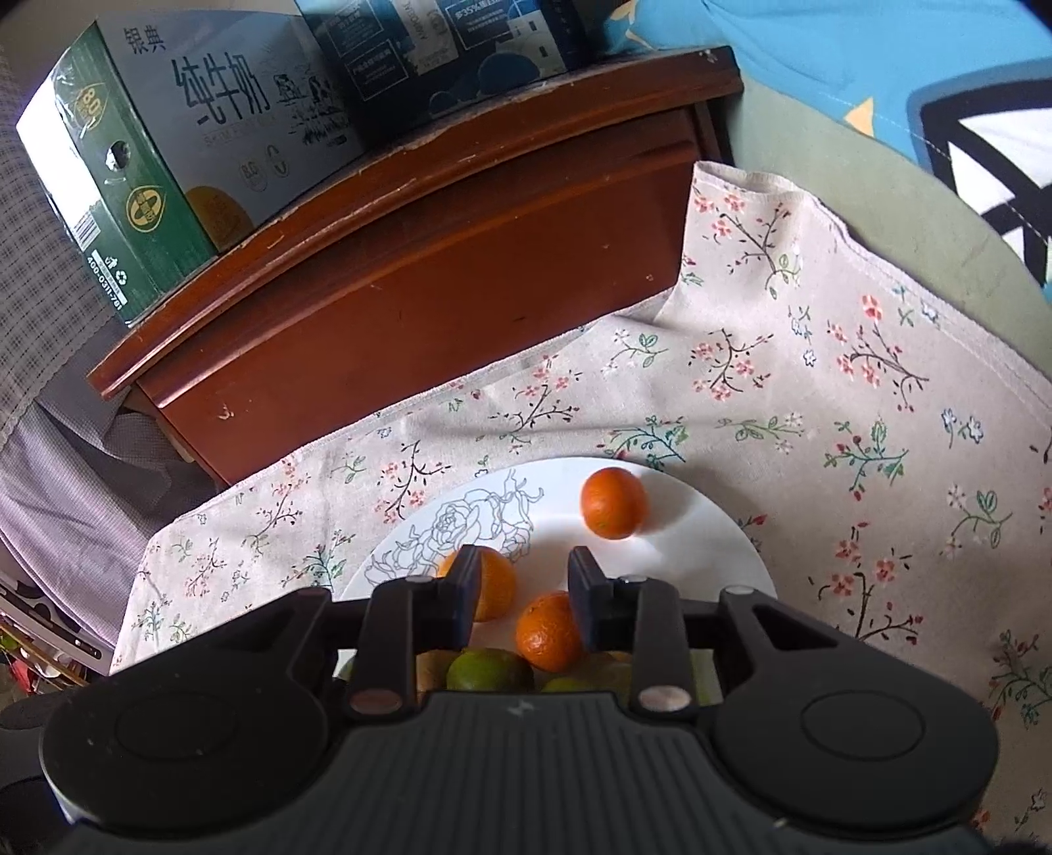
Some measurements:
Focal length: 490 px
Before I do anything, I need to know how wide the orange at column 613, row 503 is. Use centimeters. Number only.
2.8
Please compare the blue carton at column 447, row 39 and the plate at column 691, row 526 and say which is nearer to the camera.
plate
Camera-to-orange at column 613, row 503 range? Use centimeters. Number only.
18.9
